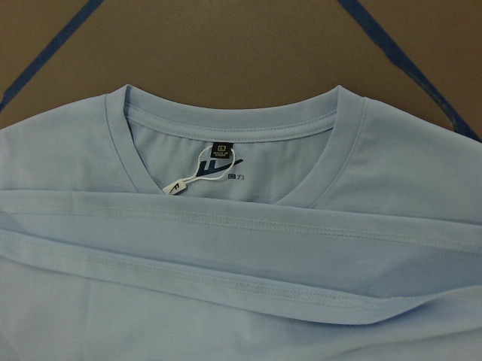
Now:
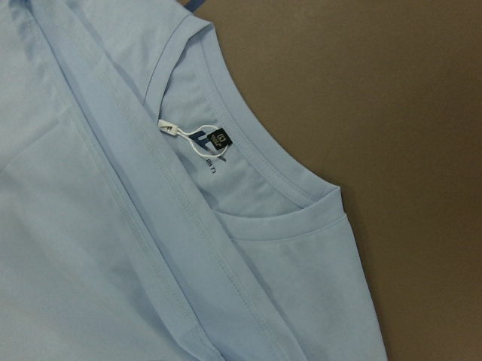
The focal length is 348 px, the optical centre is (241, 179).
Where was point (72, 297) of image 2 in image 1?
out of view
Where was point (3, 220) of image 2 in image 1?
out of view
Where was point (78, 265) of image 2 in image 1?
out of view
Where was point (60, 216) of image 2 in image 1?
out of view
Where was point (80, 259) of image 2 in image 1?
out of view
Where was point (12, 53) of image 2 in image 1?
out of view
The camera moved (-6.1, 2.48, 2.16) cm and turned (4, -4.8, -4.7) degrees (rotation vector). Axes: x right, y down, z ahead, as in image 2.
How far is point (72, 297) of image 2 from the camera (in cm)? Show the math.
In image 1: out of view, so can't triangulate
Depth by eye ≈ 29.8 cm
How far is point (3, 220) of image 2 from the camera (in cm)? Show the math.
In image 1: out of view, so can't triangulate
Depth by eye ≈ 32.5 cm
